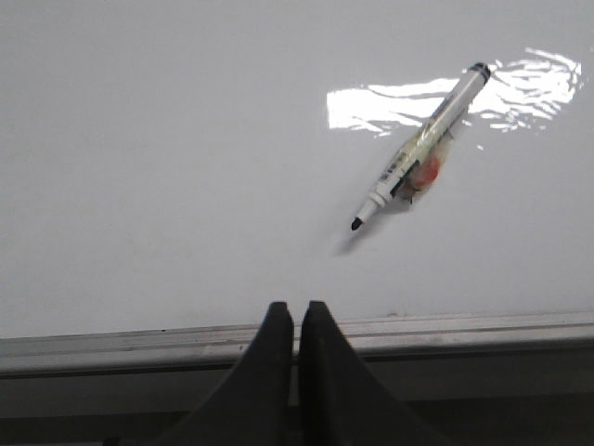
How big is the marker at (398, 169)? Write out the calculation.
Physical size ≈ 13.5 cm
Edges: (351, 225), (487, 67)
Size in the image = √((487 - 351)² + (225 - 67)²) = 208 px
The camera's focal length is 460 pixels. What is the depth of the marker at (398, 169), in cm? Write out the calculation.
Distance from the camera = focal length × physical size / size in the image = 460 × 13.5 / 208 = 29.9 cm
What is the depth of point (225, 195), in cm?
30.7
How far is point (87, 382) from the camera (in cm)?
27.7
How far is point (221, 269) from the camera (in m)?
0.293
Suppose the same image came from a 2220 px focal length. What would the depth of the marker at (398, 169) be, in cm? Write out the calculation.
Distance from the camera = focal length × physical size / size in the image = 2220 × 13.5 / 208 = 144.1 cm
